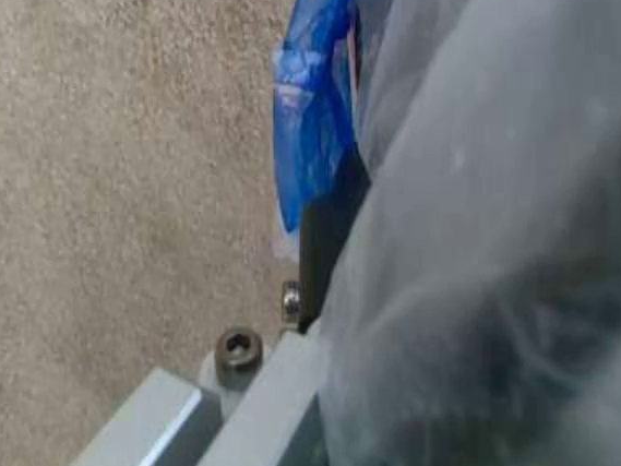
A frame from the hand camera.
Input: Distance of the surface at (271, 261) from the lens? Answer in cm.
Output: I'd estimate 34.6 centimeters.
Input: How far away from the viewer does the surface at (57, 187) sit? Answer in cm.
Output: Somewhere near 30.4 centimeters.
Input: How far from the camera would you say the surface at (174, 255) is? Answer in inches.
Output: Close to 12.8 inches.
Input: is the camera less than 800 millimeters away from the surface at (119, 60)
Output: Yep.
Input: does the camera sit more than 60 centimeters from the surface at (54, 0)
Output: Nope.
